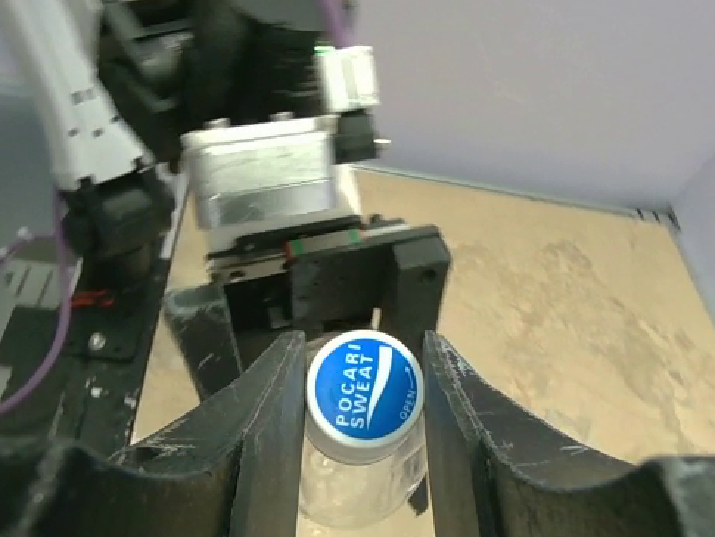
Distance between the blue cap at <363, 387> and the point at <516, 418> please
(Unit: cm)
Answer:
My estimate is 4.3 cm.
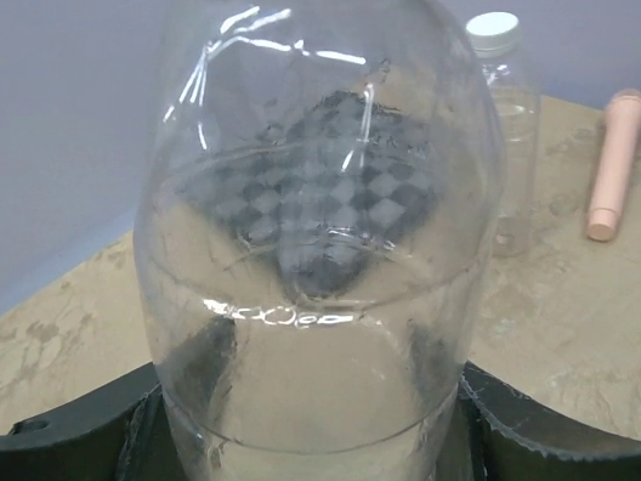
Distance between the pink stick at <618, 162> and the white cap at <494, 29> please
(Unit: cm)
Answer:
My estimate is 25.7 cm.
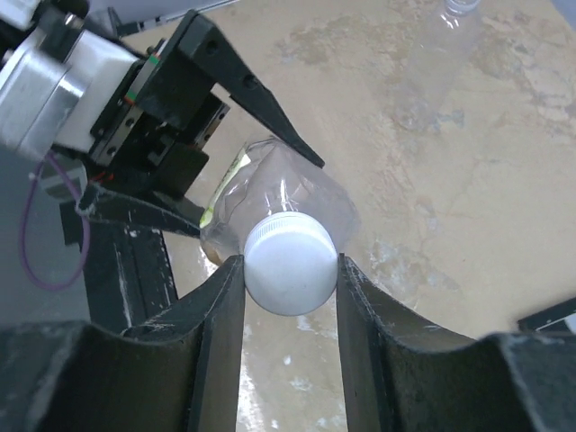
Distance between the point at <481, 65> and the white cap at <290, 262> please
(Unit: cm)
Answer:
My estimate is 56.3 cm.
